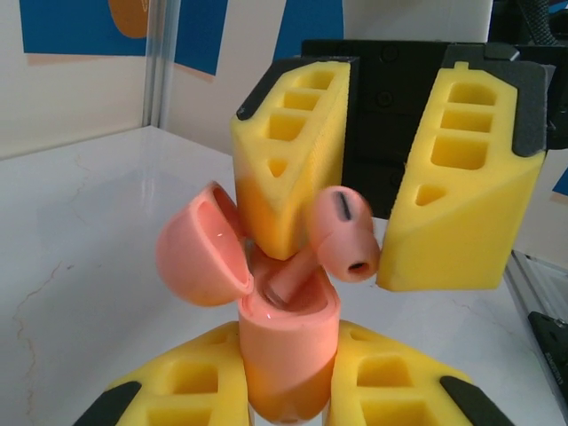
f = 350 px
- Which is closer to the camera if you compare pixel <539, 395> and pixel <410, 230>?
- pixel <410, 230>
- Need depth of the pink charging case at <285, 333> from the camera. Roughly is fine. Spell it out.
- six centimetres
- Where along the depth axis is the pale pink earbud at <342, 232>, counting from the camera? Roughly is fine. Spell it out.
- seven centimetres
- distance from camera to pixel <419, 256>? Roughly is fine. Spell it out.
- six centimetres
